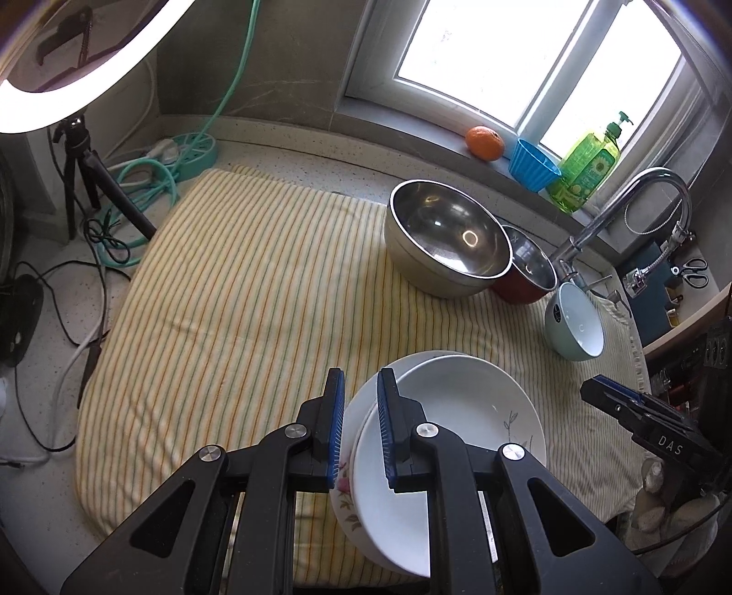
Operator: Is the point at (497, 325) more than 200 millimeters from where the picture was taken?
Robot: yes
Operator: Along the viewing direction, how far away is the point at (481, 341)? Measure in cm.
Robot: It's roughly 28.5 centimeters from the lens.
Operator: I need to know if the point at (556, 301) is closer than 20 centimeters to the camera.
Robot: no
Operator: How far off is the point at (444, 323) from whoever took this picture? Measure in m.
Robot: Roughly 0.284 meters from the viewpoint.
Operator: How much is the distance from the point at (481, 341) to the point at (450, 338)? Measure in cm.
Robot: That's roughly 4.0 centimeters.
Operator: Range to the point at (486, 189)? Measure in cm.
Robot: I'd say 45.9 centimeters.
